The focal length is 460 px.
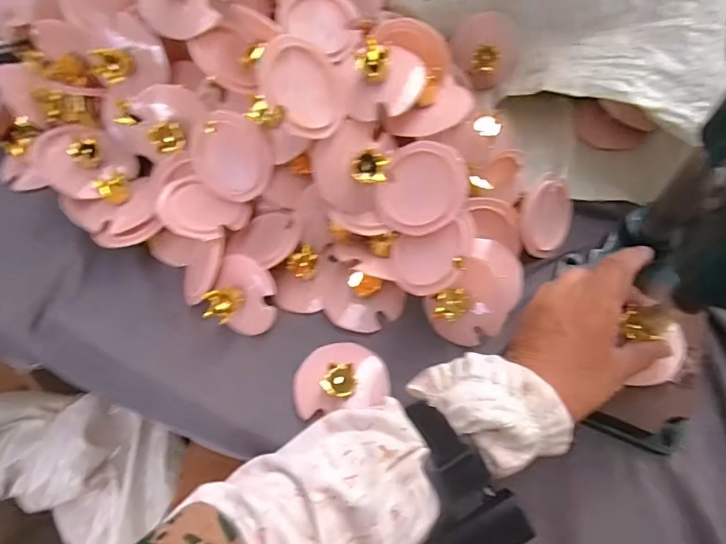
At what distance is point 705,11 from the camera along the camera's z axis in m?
0.399

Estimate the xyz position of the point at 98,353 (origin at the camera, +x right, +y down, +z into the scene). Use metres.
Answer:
(-0.258, 0.080, 0.446)

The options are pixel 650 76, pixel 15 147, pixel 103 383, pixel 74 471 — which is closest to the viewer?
pixel 650 76

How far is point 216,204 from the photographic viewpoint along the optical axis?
0.412 m

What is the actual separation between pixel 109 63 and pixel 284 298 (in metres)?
0.252

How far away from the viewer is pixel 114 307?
45.0cm

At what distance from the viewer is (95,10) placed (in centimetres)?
42.9

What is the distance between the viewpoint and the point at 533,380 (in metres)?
0.293

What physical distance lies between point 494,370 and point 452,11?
1.280 feet

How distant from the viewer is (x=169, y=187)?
0.405 m

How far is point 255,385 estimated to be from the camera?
15.92 inches

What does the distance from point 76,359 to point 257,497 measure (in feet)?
0.979

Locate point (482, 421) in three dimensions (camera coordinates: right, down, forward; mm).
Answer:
(72, 90, 275)

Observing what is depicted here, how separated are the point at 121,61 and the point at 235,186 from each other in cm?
14.5

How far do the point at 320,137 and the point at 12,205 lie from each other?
619 mm

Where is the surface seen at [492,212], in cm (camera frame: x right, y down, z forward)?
(11.3, -5.2, 40.0)

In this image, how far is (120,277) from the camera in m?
0.449

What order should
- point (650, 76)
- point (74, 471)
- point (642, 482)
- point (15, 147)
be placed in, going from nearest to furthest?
1. point (642, 482)
2. point (650, 76)
3. point (15, 147)
4. point (74, 471)

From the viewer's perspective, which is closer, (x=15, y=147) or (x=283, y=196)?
(x=283, y=196)

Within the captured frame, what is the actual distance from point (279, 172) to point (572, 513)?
354mm

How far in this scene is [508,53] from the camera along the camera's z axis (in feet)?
1.685

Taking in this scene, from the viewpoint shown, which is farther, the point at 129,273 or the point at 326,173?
the point at 129,273

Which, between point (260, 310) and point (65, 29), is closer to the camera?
point (260, 310)
